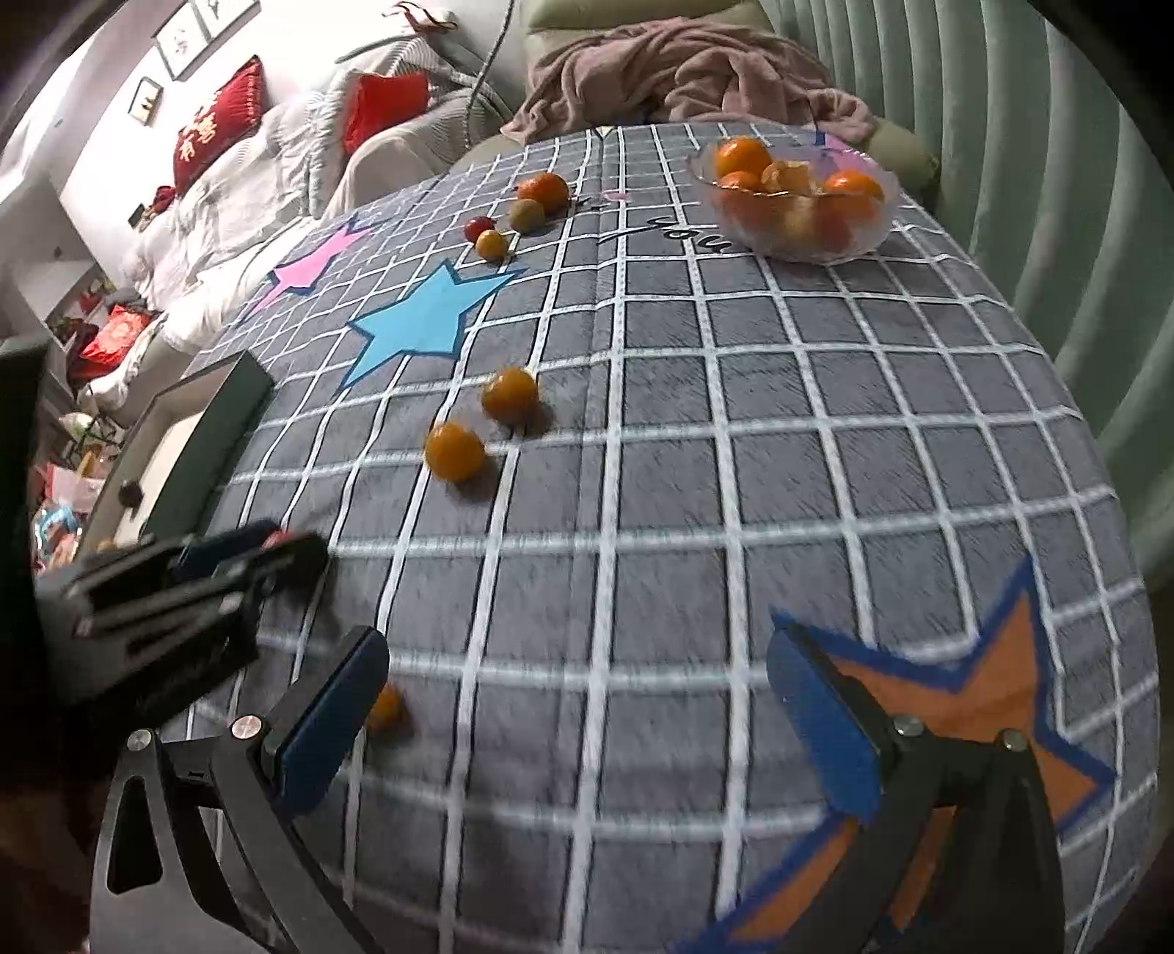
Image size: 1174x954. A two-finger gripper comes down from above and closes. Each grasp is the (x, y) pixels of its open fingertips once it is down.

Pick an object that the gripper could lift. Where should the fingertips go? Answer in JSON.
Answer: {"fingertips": [[464, 407], [570, 415]]}

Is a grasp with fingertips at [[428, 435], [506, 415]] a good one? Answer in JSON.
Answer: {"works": false, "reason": "slips"}

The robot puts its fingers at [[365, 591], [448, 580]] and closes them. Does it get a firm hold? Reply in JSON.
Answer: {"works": false, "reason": "misses"}

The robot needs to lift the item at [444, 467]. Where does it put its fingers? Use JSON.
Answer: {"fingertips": [[420, 470], [502, 454]]}

